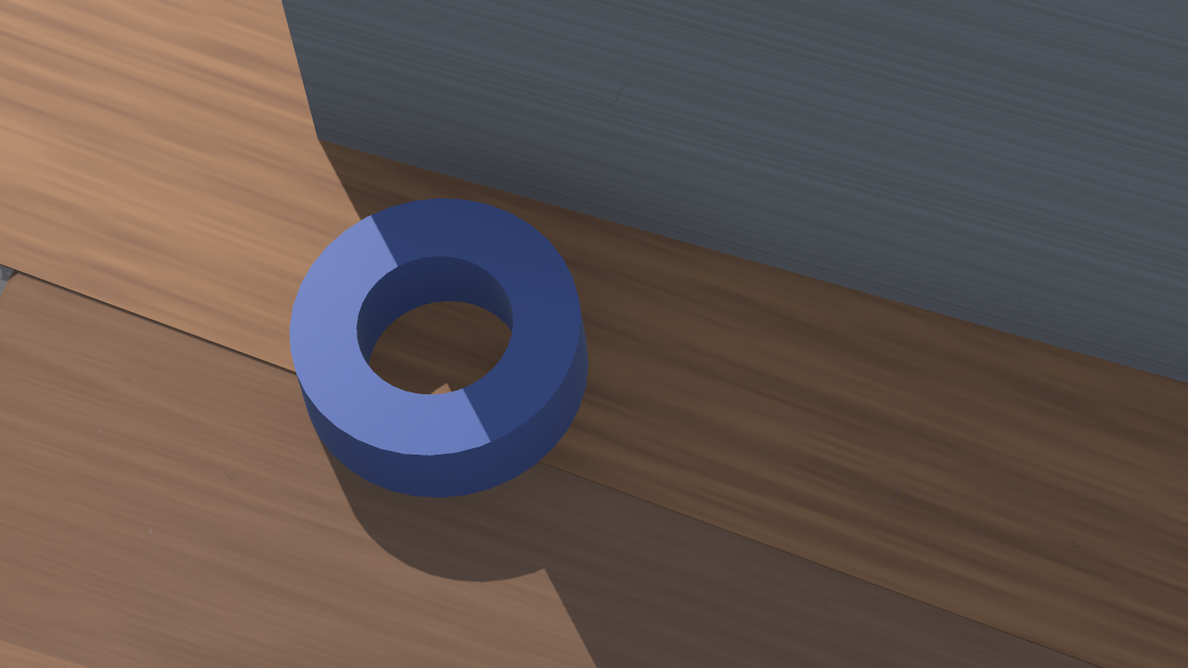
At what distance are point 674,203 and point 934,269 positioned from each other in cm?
5.6

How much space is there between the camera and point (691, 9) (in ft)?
2.918

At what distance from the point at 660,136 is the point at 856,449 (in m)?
0.075

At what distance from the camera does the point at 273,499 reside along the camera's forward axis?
3.127 feet

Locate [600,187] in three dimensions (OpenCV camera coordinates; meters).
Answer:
(0.001, -0.030, 0.966)

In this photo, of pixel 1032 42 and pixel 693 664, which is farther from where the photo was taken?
pixel 693 664

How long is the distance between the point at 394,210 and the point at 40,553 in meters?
0.101

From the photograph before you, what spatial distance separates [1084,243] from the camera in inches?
35.96

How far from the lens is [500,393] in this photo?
938 millimetres

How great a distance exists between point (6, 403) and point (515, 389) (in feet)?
0.363

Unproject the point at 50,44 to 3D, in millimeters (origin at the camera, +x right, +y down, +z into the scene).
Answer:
(-118, -63, 1010)

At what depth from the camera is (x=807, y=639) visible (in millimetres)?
928

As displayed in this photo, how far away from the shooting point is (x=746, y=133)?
92.3cm

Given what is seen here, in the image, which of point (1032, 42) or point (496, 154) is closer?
point (1032, 42)

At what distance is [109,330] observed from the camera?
0.975 metres

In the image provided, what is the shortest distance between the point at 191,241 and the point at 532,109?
8.5 cm

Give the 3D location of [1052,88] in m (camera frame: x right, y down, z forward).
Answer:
(0.085, -0.046, 0.867)

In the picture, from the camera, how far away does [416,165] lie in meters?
0.987

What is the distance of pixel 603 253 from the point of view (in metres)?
0.974

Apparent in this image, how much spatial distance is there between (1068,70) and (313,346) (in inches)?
6.95
